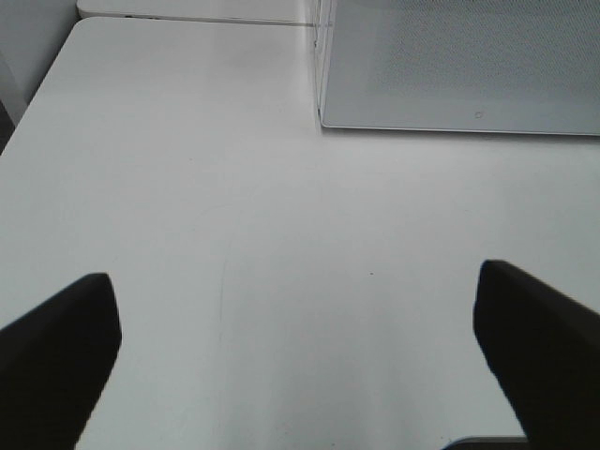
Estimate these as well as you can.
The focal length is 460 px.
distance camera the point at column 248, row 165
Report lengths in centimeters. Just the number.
50.4
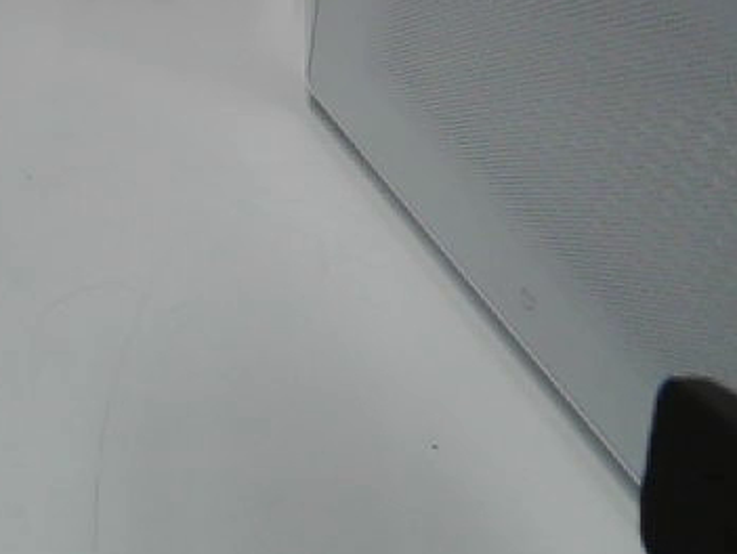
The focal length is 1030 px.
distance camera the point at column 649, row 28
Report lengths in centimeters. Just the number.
32.7
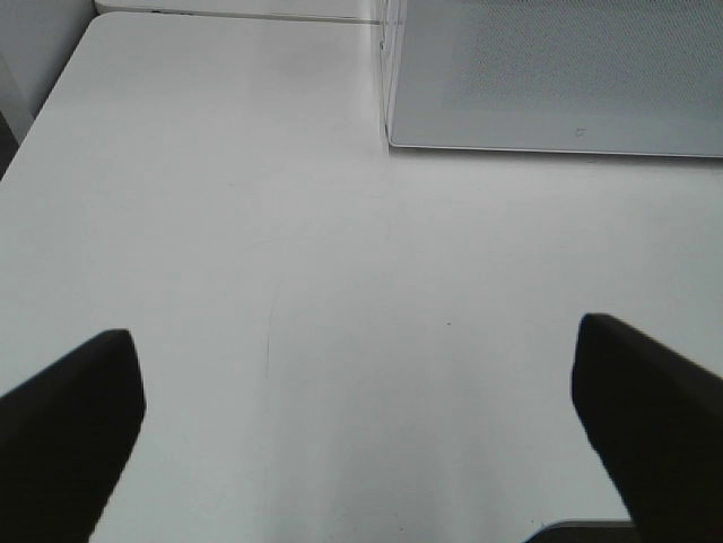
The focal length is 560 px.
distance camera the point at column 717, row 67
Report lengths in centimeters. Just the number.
46.9
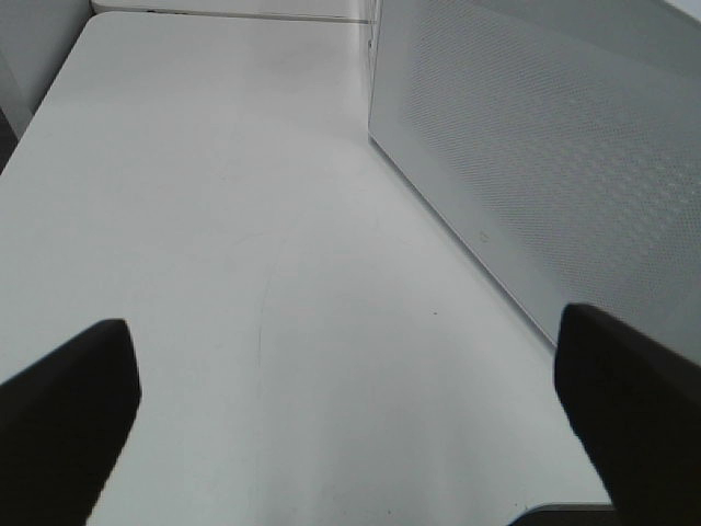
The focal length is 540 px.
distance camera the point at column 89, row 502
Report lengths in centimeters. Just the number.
10.1
